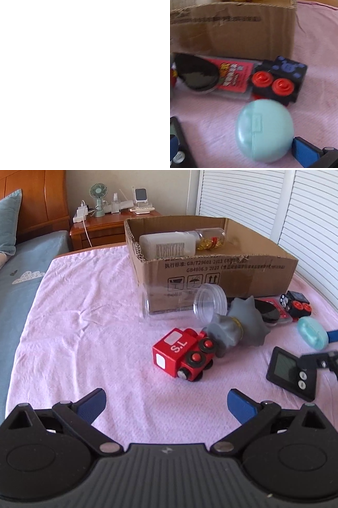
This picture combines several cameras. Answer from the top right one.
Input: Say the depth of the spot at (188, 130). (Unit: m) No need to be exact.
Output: 0.16
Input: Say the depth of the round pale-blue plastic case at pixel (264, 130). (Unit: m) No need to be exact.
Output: 0.14
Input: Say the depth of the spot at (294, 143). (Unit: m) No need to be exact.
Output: 0.14
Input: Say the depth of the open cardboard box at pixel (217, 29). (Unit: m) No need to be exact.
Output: 0.19
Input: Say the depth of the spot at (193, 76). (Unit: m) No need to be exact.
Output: 0.18
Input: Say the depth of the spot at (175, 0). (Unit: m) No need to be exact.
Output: 0.27
